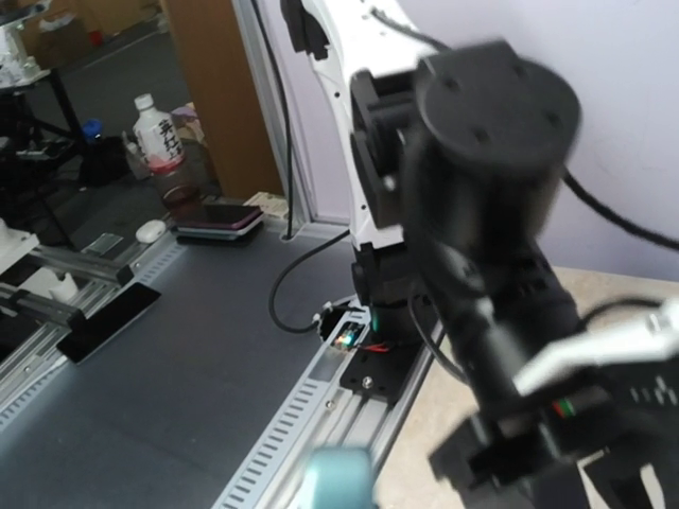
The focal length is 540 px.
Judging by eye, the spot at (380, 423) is 21.2 inches from the camera.
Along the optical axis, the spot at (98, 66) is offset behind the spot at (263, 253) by 174.1 inches.
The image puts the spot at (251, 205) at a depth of 34.9 inches.
